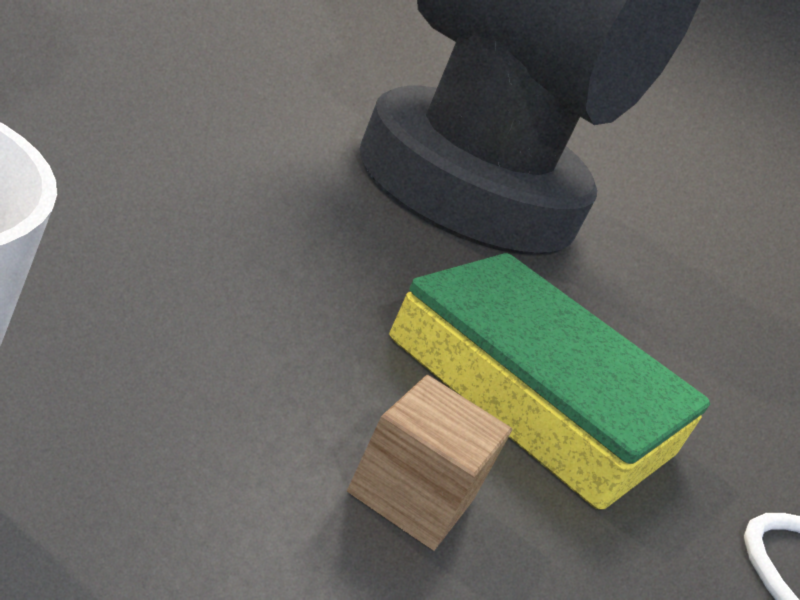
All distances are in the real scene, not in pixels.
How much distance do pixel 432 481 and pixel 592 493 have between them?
83mm

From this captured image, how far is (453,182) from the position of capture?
1.611ft

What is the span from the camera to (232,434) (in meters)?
0.317

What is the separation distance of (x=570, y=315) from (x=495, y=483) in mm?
94

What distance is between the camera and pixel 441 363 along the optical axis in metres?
0.385

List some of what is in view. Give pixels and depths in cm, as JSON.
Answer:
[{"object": "cube", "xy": [428, 460], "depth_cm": 29.6}]

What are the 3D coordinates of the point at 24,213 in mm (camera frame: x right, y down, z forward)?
(-87, -20, 227)

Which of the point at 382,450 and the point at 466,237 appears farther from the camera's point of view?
the point at 466,237

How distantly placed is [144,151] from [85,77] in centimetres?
7.5

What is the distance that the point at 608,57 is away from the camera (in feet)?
1.506

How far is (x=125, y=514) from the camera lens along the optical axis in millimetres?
273

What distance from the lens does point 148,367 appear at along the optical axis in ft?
1.081

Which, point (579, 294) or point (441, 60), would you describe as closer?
point (579, 294)

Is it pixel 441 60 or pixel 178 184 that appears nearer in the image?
pixel 178 184

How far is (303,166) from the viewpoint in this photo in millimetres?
510

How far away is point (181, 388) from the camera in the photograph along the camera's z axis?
0.327 metres

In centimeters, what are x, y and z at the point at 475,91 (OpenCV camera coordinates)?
(3.8, -10.6, 50.1)

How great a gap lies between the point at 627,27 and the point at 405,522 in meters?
0.267
